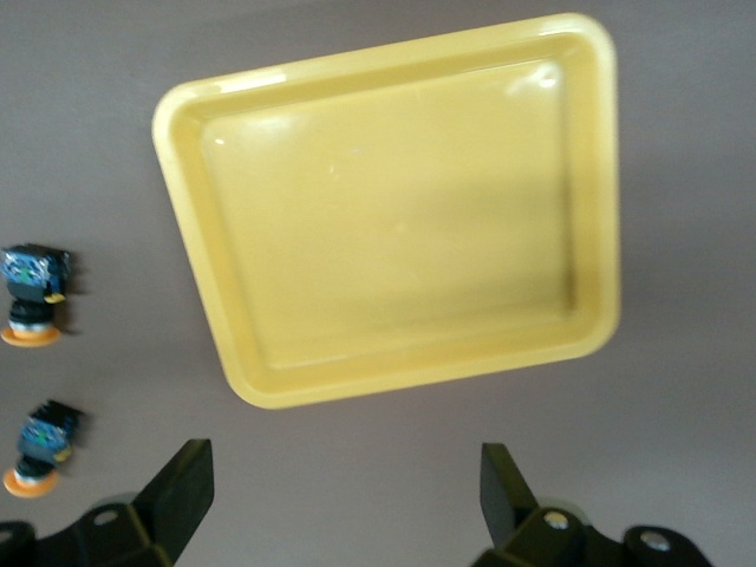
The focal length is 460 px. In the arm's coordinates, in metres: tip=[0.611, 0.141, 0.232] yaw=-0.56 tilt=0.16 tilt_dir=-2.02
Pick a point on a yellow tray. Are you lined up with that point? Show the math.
Yellow tray: at (395, 209)
Where the gripper would land: (360, 280)
Offset right in the image ≈ 0.030 m
Offset up in the image ≈ 0.061 m
Image right, in the arm's axes = (cos(yaw), sin(yaw)) = (cos(-0.56), sin(-0.56)) = (0.847, -0.531)
Image up, in the arm's axes = (-sin(yaw), cos(yaw)) = (0.531, 0.847)
Move = offset right * image right + offset up * image up = 0.030 * (0.847, -0.531) + 0.061 * (0.531, 0.847) = (0.058, 0.036) m
New position = tip + move = (0.611, 0.141) + (0.058, 0.036) = (0.669, 0.177) m
Distance to move = sqrt(0.058^2 + 0.036^2) = 0.068 m
Lined up (within 0.02 m)? 0.068 >= 0.02, so no
